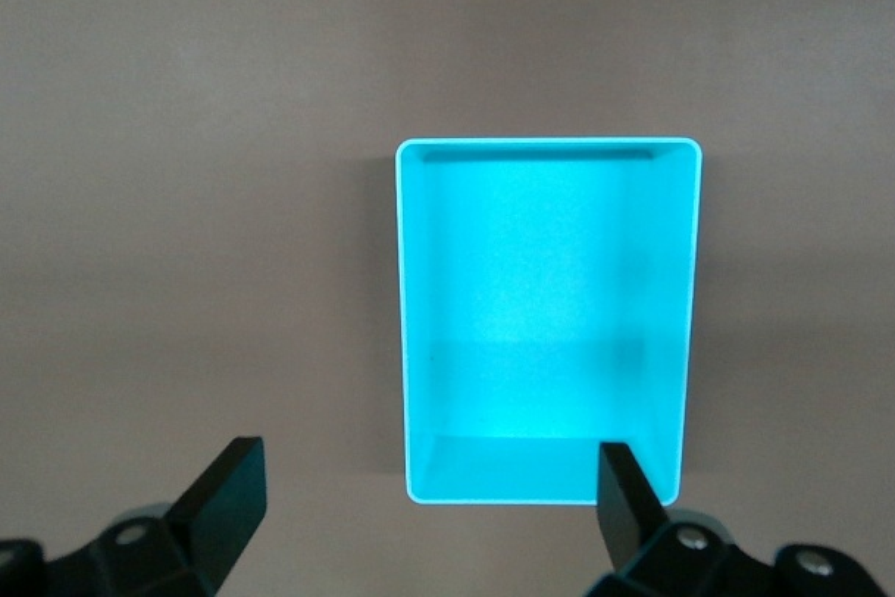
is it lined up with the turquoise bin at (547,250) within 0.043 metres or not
No.
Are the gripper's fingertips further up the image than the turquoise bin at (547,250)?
No.
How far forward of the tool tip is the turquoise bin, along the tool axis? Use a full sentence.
The turquoise bin lies ahead of the gripper tips, along the gripper axis, by 0.397 metres.
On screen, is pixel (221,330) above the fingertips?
Yes.
